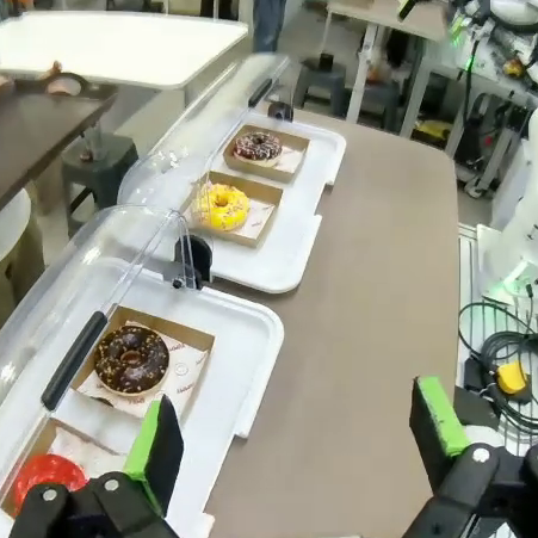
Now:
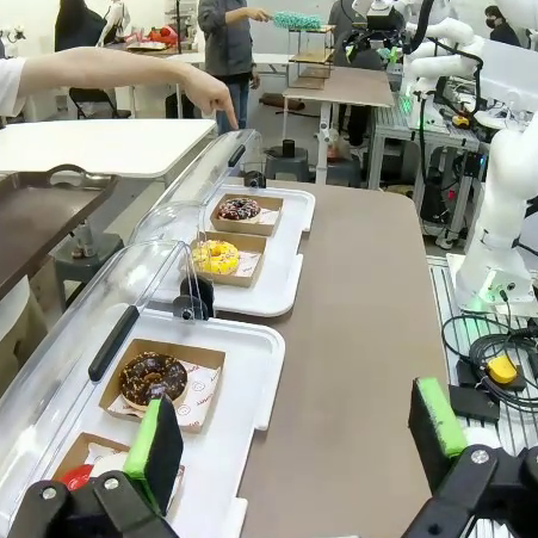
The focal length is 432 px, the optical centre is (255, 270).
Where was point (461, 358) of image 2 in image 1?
[471, 355]
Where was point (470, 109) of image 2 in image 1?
[523, 60]
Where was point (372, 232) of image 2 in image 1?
[404, 195]
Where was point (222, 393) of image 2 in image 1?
[205, 382]
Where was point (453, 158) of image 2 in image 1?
[498, 105]
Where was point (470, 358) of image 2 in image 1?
[481, 356]
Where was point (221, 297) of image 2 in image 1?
[221, 259]
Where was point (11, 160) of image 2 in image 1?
[21, 56]
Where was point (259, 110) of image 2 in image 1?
[299, 14]
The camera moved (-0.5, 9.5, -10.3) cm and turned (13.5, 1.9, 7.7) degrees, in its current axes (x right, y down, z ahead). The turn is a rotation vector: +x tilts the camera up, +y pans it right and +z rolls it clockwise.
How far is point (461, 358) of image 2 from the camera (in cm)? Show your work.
Same point in image 1: (471, 355)
Lens distortion: too large to triangulate
Depth ~ 79.0 cm
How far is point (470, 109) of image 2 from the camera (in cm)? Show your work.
Same point in image 1: (523, 60)
Lens distortion: too large to triangulate
Depth ~ 230.9 cm
